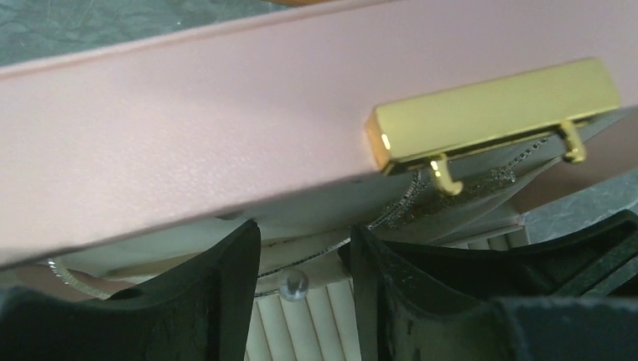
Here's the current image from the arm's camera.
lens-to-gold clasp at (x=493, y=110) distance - 9.1 cm
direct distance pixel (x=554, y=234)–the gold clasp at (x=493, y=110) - 27.7 cm
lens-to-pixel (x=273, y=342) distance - 20.9 cm
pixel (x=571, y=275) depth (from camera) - 12.0 cm
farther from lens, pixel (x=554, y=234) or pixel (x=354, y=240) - pixel (x=554, y=234)
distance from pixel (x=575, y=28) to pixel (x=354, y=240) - 9.9 cm
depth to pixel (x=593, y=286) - 11.2 cm
